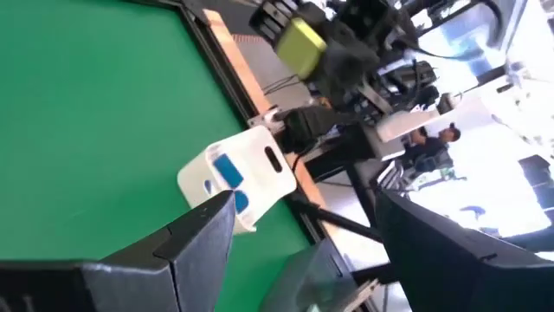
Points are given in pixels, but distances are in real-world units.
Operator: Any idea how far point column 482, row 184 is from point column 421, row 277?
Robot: roughly 4911 mm
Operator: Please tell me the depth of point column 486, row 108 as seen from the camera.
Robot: roughly 3920 mm
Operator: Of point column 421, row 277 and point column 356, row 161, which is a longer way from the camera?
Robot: point column 356, row 161
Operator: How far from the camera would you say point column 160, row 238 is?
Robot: roughly 69 mm
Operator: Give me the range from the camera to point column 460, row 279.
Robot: roughly 63 mm
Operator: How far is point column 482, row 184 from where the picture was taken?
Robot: roughly 4023 mm
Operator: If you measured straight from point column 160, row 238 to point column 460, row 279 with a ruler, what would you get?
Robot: roughly 71 mm
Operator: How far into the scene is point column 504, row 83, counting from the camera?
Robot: roughly 3787 mm
